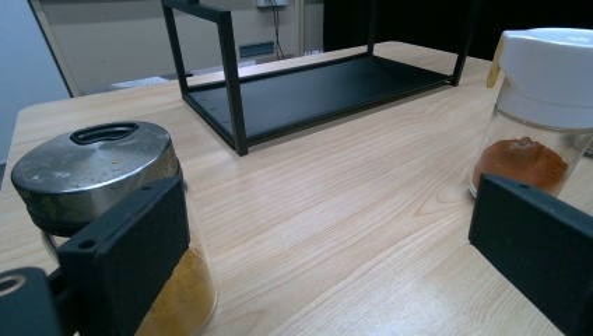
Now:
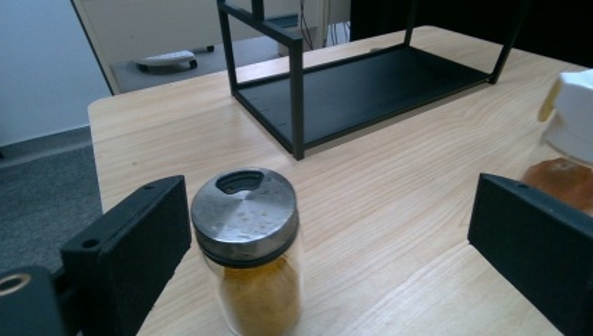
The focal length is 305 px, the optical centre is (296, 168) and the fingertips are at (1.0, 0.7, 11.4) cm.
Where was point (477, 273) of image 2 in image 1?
[433, 265]
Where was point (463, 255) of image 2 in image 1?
[418, 246]
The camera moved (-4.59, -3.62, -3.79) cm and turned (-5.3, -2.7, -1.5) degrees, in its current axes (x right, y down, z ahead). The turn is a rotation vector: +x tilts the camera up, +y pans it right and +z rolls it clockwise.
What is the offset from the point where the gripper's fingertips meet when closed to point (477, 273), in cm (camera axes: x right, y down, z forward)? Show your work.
Match in image 1: (433, 265)
Lens distortion: small
With the camera's turn undone = (433, 265) rotated by (5.3, 2.7, 1.5) degrees = (445, 240)
Disparity in y = 240 − 273 = -33 px
Pixels from centre = 240 − 168 = 72 px
Depth = (focal length × move down − pixels from centre × move ahead) ÷ disparity = (305 × (-3.62) − 72 × (-3.79)) ÷ (-33) = (-1104.1 − (-272.88)) ÷ (-33) = -831.22 ÷ (-33) = 25.2 cm
Right of the camera ≈ 15.2 cm
Down from the camera ≈ 8.7 cm
From the fingertips = (right, down, depth) − fingertips = (15.2, 8.7, 25.2) − (1.0, 0.7, 11.4) = (14.2, 8.0, 13.8) cm
If I closed now, would that point be between the fingertips? no
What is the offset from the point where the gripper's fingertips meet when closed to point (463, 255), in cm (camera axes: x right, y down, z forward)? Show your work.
Match in image 1: (418, 246)
Lens distortion: small
With the camera's turn undone = (418, 246) rotated by (5.3, 2.7, 1.5) degrees = (431, 221)
Disparity in y = 221 − 255 = -34 px
Pixels from centre = 221 − 168 = 53 px
Depth = (focal length × move down − pixels from centre × move ahead) ÷ disparity = (305 × (-3.62) − 53 × (-3.79)) ÷ (-34) = (-1104.1 − (-200.87)) ÷ (-34) = -903.23 ÷ (-34) = 26.6 cm
Right of the camera ≈ 14.7 cm
Down from the camera ≈ 7.7 cm
From the fingertips = (right, down, depth) − fingertips = (14.7, 7.7, 26.6) − (1.0, 0.7, 11.4) = (13.7, 7.0, 15.2) cm
If I closed now, would that point be between the fingertips? no
